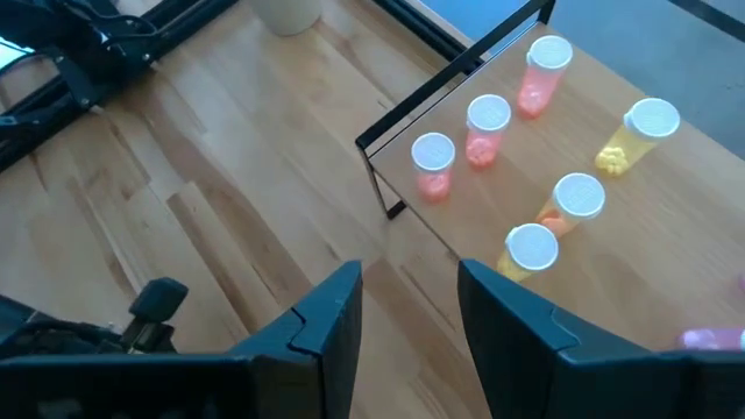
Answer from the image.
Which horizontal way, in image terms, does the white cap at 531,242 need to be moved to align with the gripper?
left
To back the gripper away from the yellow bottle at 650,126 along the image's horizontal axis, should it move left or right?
left
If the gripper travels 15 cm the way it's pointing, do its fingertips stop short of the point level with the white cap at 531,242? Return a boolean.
False
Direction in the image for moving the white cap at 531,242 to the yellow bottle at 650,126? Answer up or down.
up
